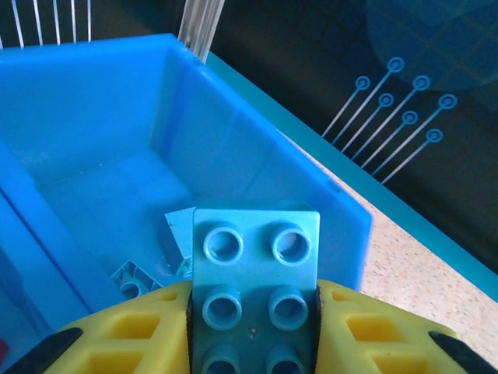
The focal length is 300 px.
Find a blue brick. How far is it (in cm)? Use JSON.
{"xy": [254, 252], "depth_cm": 7.6}
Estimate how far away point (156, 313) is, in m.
0.070
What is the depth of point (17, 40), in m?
0.294
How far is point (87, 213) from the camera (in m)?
0.236
